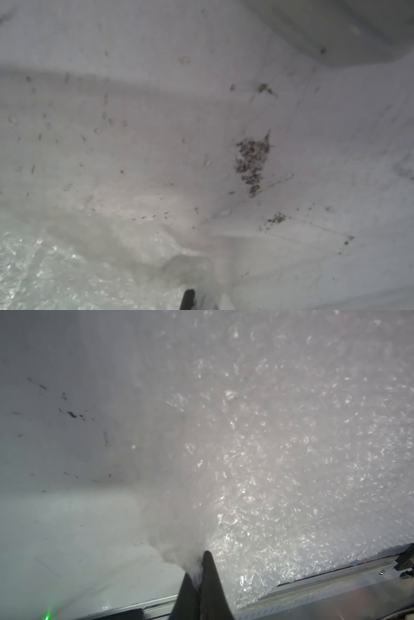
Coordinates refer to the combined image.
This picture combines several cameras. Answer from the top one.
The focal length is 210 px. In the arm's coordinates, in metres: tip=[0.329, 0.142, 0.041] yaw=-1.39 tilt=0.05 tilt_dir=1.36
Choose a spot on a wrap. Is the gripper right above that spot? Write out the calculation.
Wrap: at (10, 290)
Going straight down, the gripper lands at: (200, 255)
Offset right in the image ≈ -0.112 m
Offset up in the image ≈ -0.023 m
Image right, in the arm's axes = (cos(yaw), sin(yaw)) = (cos(-1.39), sin(-1.39)) = (0.180, -0.984)
Image up, in the arm's axes = (-sin(yaw), cos(yaw)) = (0.984, 0.180)
Move = offset right * image right + offset up * image up = -0.112 * (0.180, -0.984) + (-0.023) * (0.984, 0.180) = (-0.043, 0.106) m
New position = tip + move = (0.329, 0.142) + (-0.043, 0.106) = (0.286, 0.248) m
Length of the move = sqrt((-0.043)^2 + 0.106^2) = 0.114 m
Lined up (within 0.02 m)? 0.114 >= 0.02, so no
